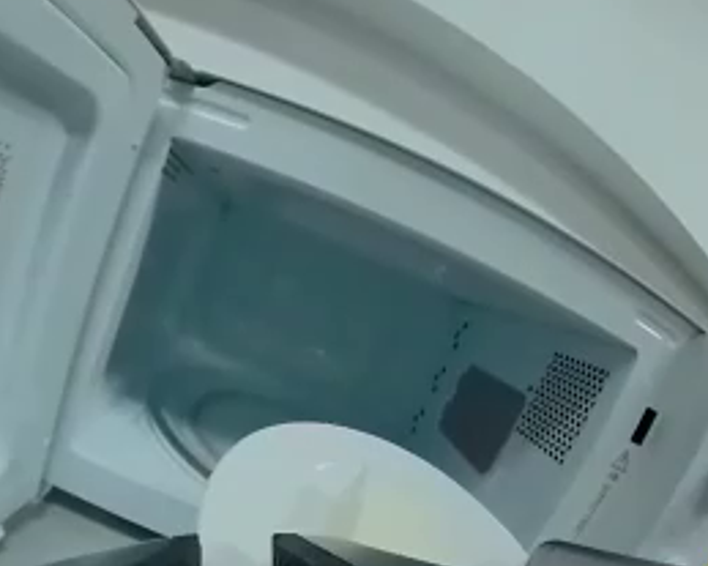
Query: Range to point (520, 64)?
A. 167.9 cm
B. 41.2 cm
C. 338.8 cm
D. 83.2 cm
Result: D
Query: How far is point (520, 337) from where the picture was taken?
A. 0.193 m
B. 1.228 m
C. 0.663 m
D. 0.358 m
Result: D
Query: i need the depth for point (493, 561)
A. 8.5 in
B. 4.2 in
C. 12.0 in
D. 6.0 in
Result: D
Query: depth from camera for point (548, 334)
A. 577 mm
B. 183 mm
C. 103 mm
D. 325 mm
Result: D
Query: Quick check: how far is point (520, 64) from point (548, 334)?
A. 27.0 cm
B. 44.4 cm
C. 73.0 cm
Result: C
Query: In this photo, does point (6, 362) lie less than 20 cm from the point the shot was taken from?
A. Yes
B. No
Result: A
